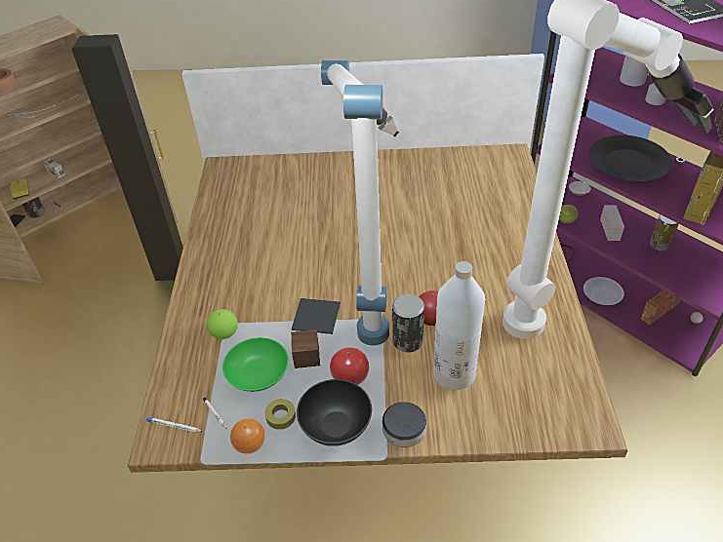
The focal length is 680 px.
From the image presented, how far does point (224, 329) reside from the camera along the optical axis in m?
1.477

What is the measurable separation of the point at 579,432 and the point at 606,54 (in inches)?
55.35

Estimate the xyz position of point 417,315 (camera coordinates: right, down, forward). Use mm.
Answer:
(114, 91, 1390)

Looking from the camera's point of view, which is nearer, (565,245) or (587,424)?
(587,424)

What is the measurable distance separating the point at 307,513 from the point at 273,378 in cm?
74.7

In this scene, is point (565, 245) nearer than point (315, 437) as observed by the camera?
No

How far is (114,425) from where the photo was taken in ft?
7.335

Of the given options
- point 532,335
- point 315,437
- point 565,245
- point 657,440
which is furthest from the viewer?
point 565,245

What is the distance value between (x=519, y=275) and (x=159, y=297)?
1663 mm

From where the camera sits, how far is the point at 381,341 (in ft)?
4.859

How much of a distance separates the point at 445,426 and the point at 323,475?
2.803ft

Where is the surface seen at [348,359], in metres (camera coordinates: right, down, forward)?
(-0.026, 0.178, 1.370)

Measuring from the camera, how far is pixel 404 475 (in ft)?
6.788

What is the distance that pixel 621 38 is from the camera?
1085 millimetres

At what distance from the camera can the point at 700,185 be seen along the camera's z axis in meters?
1.934

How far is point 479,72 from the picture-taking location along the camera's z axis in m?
1.845

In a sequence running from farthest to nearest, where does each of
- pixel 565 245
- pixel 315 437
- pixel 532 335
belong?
pixel 565 245, pixel 532 335, pixel 315 437

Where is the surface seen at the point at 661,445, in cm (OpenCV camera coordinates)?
(92.5, 53.8, 210.8)

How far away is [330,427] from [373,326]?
241 millimetres

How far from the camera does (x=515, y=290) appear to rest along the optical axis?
4.662ft

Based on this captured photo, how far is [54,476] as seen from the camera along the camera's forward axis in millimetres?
2112

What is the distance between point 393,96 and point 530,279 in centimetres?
76.0
